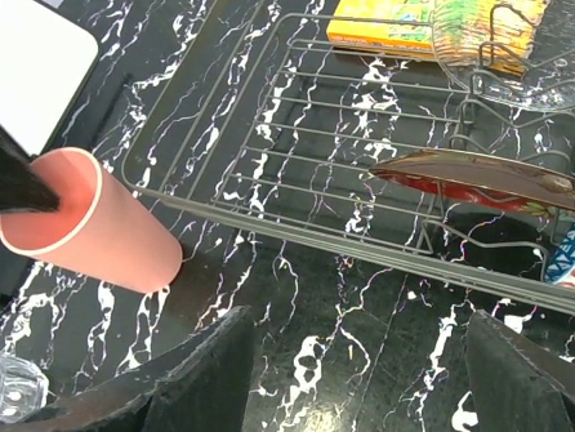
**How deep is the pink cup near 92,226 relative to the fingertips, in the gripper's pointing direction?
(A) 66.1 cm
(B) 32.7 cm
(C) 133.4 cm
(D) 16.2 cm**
(D)

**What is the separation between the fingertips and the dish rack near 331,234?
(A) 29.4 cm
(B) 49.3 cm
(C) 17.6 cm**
(A)

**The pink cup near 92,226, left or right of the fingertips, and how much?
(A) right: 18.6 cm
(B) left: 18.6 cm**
(B)

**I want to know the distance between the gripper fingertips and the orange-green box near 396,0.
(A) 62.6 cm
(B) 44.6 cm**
(B)

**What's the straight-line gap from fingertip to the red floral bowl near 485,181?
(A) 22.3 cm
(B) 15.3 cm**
(B)

